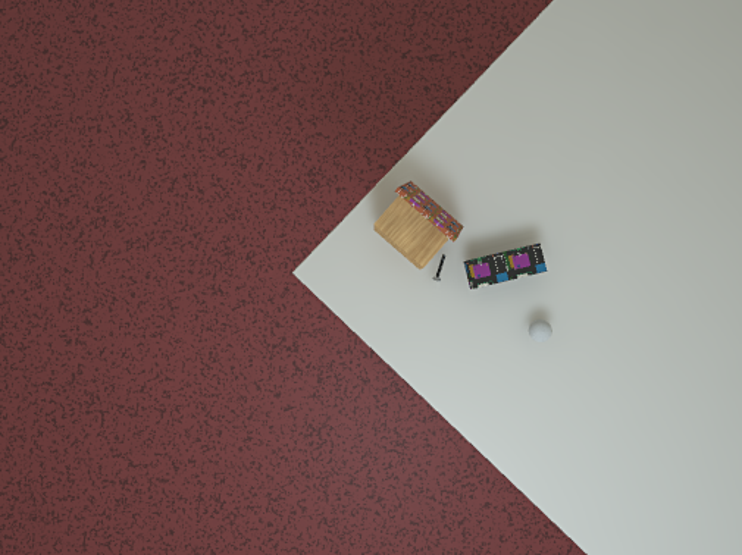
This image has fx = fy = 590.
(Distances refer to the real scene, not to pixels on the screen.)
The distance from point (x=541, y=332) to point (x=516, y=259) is 143 mm.
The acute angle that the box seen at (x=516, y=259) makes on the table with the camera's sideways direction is 13 degrees.
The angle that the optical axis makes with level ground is 89 degrees.
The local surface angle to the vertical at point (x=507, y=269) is 90 degrees.
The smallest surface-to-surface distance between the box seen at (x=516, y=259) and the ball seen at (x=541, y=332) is 85 mm.
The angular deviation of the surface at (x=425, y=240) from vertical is 90 degrees.
